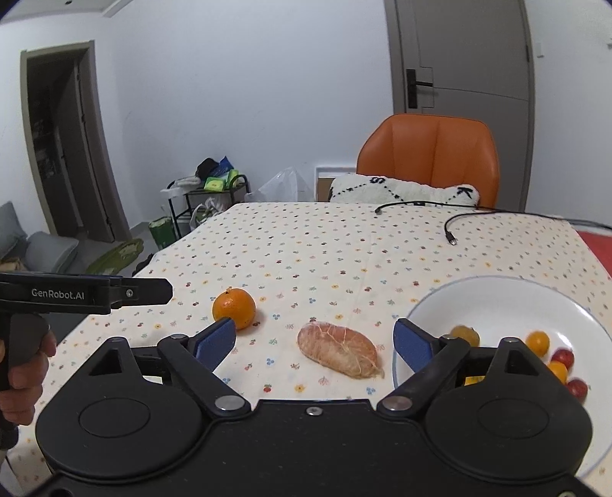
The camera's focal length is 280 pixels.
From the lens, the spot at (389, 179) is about 84.7 cm away.
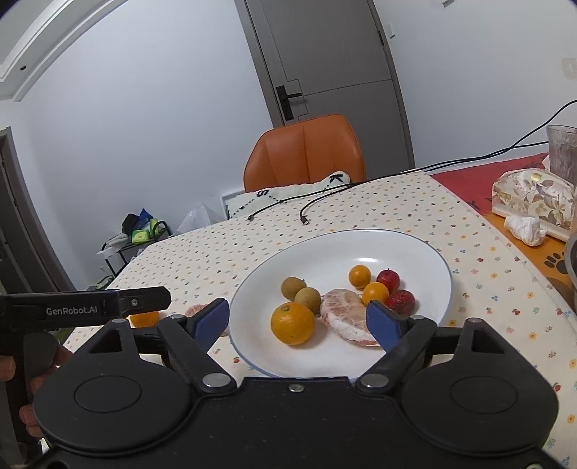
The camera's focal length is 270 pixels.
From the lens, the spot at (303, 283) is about 28.0 cm away.
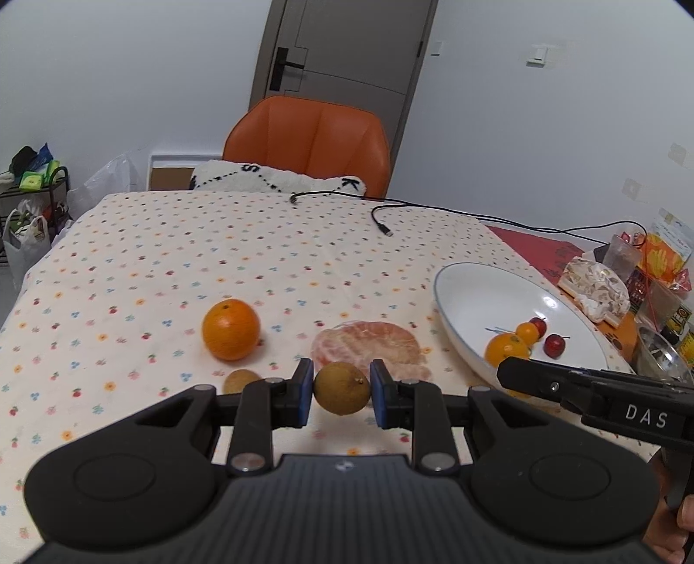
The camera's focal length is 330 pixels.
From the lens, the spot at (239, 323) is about 20.3 cm away.
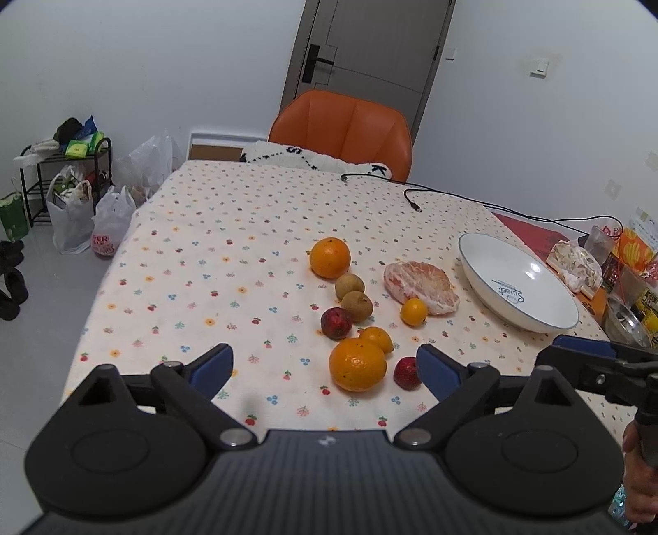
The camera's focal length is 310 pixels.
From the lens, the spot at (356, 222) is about 44.0 cm away.
